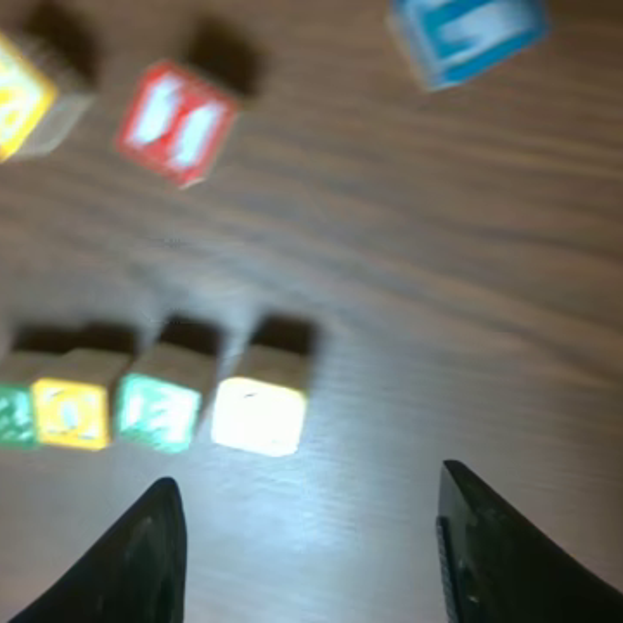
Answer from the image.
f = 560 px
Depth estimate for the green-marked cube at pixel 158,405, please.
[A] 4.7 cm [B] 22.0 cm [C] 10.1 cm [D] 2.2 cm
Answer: B
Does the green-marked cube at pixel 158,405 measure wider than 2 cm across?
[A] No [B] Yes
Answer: B
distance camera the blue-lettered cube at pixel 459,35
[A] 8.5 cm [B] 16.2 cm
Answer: B
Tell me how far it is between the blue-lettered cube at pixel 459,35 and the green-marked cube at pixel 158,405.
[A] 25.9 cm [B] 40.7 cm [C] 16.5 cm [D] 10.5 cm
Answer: C
